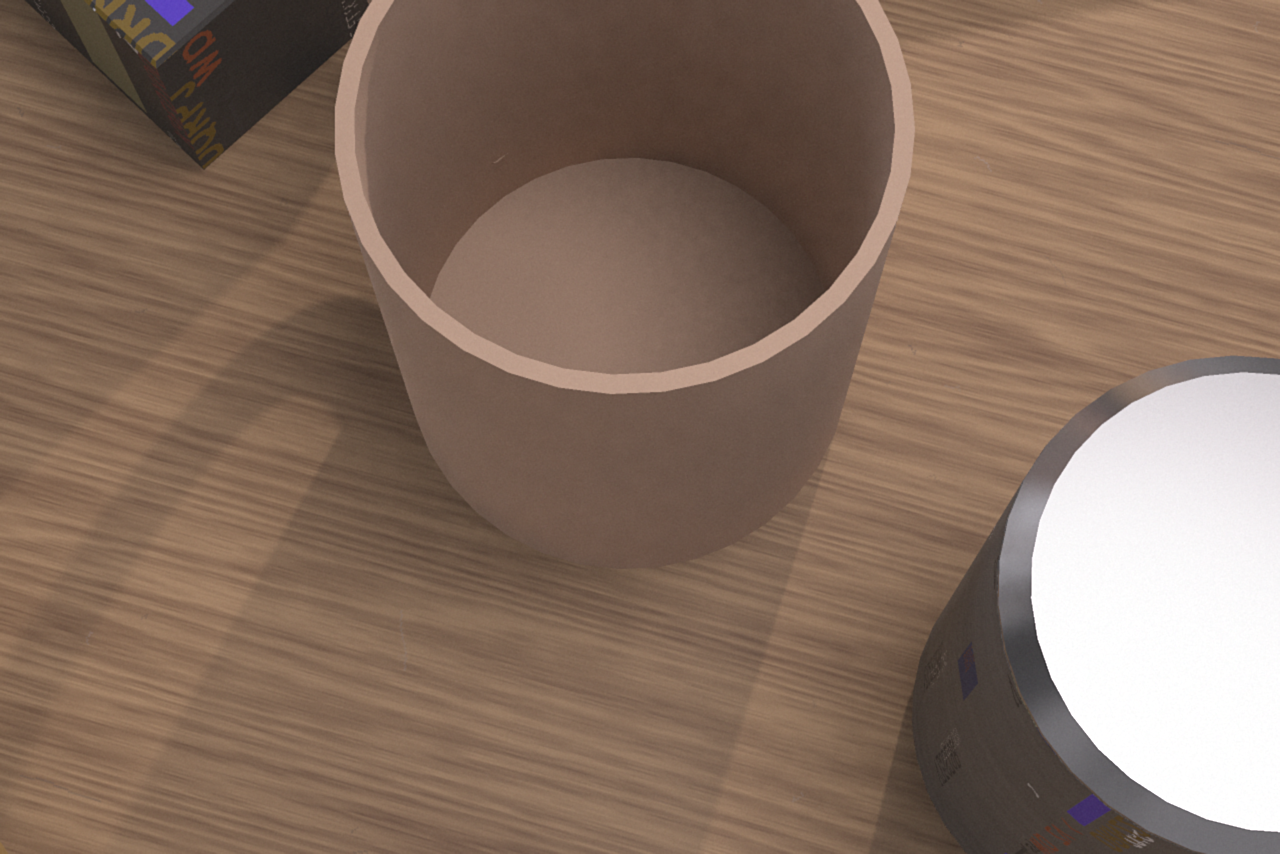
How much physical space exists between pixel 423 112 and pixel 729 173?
8.1 cm

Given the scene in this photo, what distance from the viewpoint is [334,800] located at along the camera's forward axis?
1.315 ft

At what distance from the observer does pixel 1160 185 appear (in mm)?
438

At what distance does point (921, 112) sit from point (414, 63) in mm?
131

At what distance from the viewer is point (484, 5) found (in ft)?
1.18

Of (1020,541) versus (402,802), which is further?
(402,802)

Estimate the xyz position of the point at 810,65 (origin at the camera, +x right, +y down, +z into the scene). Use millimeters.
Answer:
(29, -62, 365)

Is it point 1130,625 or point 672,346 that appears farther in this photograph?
point 672,346

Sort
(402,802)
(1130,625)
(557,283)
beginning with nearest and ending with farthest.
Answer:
(1130,625), (402,802), (557,283)

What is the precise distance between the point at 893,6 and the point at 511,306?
105mm

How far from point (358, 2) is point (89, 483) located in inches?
4.41

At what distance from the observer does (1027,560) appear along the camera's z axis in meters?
0.30

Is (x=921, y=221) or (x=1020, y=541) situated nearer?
(x=1020, y=541)

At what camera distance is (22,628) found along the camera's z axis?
411 millimetres

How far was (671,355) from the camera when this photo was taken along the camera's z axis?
42.3 centimetres

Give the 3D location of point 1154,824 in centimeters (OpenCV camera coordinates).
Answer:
(7.1, 5.5, 29.3)

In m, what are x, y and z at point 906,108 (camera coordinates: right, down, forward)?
(0.041, -0.048, 0.325)

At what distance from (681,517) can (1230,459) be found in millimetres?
109

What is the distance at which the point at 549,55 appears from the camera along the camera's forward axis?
0.39 metres

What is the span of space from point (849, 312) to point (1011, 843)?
98 millimetres

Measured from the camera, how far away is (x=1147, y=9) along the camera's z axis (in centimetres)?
45.1

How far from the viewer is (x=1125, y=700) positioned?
0.30m

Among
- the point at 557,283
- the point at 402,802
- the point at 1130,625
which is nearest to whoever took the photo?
the point at 1130,625
